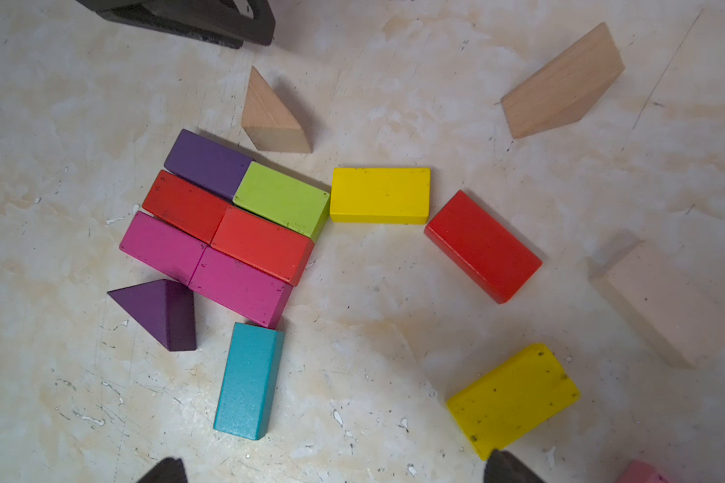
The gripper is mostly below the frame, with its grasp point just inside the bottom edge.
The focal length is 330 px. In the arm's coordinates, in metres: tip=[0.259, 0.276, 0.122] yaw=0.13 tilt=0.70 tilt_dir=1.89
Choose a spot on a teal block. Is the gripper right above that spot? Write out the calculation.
Teal block: pixel (242, 417)
Going straight down, the gripper lands at: (364, 416)
Gap right in the picture ≈ -0.071 m
Gap up in the picture ≈ 0.000 m
Picture right, in the arm's axes = (cos(yaw), sin(yaw)) = (cos(0.13), sin(0.13)) = (0.992, 0.130)
Picture up, in the arm's axes = (-sin(yaw), cos(yaw)) = (-0.130, 0.992)
Move = gap right · picture right + gap up · picture up = -0.071 · (0.992, 0.130) + 0.000 · (-0.130, 0.992) = (-0.070, -0.009) m
Goal = tip + move = (0.259, 0.276) + (-0.070, -0.009) = (0.189, 0.267) m
Distance to move = √((-0.070)² + (-0.009)²) = 0.071 m
Lined up (within 0.02 m)? 0.071 ≥ 0.02, so no
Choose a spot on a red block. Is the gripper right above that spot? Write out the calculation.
Red block: pixel (495, 259)
Going straight down, the gripper lands at: (364, 416)
Gap right in the picture ≈ 0.078 m
Gap up in the picture ≈ 0.085 m
Picture right, in the arm's axes = (cos(yaw), sin(yaw)) = (cos(0.13), sin(0.13)) = (0.992, 0.130)
Picture up, in the arm's axes = (-sin(yaw), cos(yaw)) = (-0.130, 0.992)
Move = gap right · picture right + gap up · picture up = 0.078 · (0.992, 0.130) + 0.085 · (-0.130, 0.992) = (0.066, 0.094) m
Goal = tip + move = (0.259, 0.276) + (0.066, 0.094) = (0.325, 0.370) m
Distance to move = √(0.066² + 0.094²) = 0.115 m
Lined up (within 0.02 m)? 0.115 ≥ 0.02, so no
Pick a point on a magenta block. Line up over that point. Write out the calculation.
Magenta block: pixel (154, 242)
Going straight down, the gripper lands at: (364, 416)
Gap right in the picture ≈ -0.141 m
Gap up in the picture ≈ 0.103 m
Picture right, in the arm's axes = (cos(yaw), sin(yaw)) = (cos(0.13), sin(0.13)) = (0.992, 0.130)
Picture up, in the arm's axes = (-sin(yaw), cos(yaw)) = (-0.130, 0.992)
Move = gap right · picture right + gap up · picture up = -0.141 · (0.992, 0.130) + 0.103 · (-0.130, 0.992) = (-0.153, 0.084) m
Goal = tip + move = (0.259, 0.276) + (-0.153, 0.084) = (0.106, 0.360) m
Distance to move = √((-0.153)² + 0.084²) = 0.175 m
Lined up before the move (within 0.02 m)? 0.175 ≥ 0.02, so no
